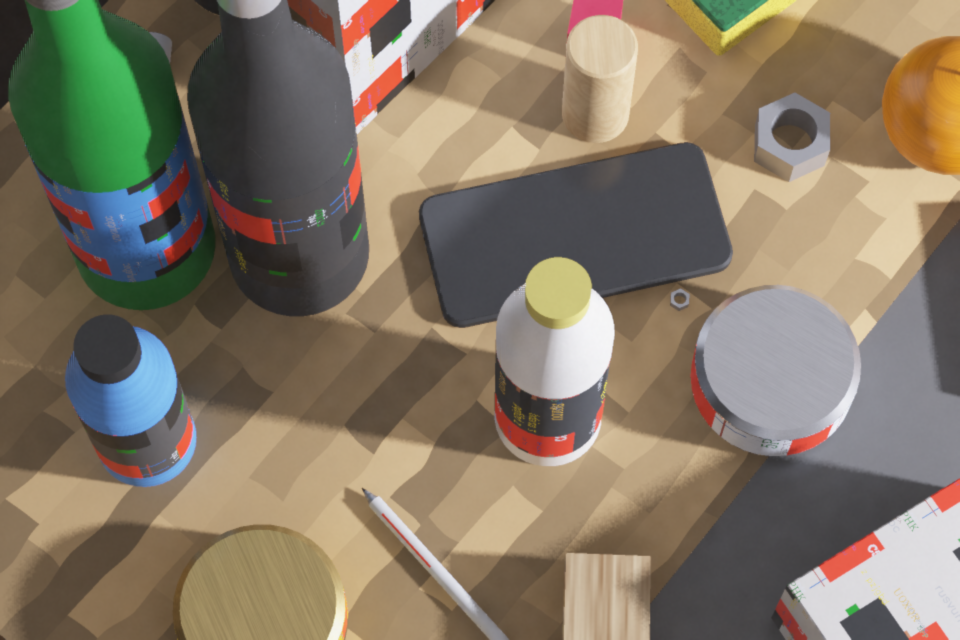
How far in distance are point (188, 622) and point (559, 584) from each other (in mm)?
188

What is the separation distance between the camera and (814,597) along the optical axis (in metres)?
1.10

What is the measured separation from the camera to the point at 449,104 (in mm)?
1268

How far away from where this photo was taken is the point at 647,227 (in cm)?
123.2

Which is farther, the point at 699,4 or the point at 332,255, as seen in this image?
the point at 699,4

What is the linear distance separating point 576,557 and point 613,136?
24.6 cm

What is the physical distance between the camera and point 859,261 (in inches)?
48.55

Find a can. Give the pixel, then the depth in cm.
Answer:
[775,370], 117.3 cm

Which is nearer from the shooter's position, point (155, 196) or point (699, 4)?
point (155, 196)

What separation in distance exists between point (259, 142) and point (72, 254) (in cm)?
20.1

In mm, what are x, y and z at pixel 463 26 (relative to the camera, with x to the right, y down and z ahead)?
(-9, -163, 1278)

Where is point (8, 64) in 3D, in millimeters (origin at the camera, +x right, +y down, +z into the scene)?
(-353, -191, 1721)

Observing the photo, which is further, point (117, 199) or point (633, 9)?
point (633, 9)

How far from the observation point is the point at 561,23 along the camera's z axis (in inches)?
50.63

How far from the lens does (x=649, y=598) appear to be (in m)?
1.14

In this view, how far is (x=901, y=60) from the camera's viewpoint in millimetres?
1223

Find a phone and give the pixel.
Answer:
[580, 220]

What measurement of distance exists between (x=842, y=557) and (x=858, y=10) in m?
0.34

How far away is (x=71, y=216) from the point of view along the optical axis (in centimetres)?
112.1
